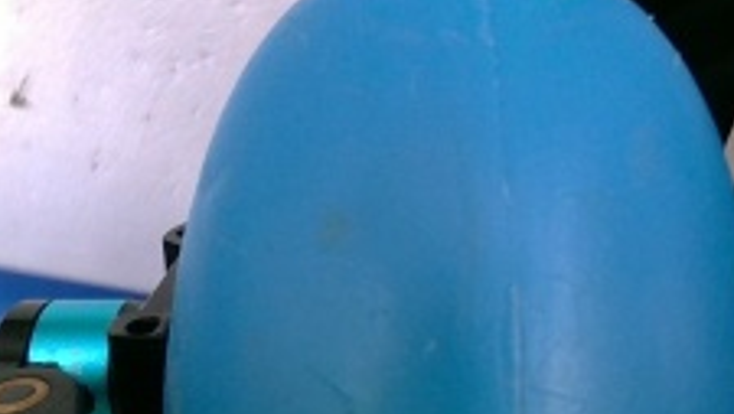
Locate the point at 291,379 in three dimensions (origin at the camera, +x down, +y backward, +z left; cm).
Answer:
(1.6, -6.4, 0.7)

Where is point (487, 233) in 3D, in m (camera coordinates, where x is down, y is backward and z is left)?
(0.003, -0.066, -0.011)

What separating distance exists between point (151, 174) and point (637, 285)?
0.30m

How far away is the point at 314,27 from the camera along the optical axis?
0.08 meters

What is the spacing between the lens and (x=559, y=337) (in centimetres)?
6.3

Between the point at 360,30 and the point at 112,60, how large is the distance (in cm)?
27.2

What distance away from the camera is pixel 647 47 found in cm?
8.2

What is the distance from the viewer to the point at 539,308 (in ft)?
0.21

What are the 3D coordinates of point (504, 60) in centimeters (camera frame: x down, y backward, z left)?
(-1.5, -7.5, -1.4)

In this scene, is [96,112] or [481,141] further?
[96,112]

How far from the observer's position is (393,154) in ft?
0.23

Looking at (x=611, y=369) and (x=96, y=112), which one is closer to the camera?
(x=611, y=369)

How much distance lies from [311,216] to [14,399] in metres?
0.04

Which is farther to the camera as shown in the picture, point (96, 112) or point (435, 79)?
point (96, 112)

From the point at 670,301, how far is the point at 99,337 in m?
0.07

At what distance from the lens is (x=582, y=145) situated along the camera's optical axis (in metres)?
0.07

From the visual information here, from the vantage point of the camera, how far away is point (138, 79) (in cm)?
32.5

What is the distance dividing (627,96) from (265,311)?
0.04m

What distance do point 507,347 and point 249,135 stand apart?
0.04 metres

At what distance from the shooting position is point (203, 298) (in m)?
0.07

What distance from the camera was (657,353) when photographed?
65 millimetres
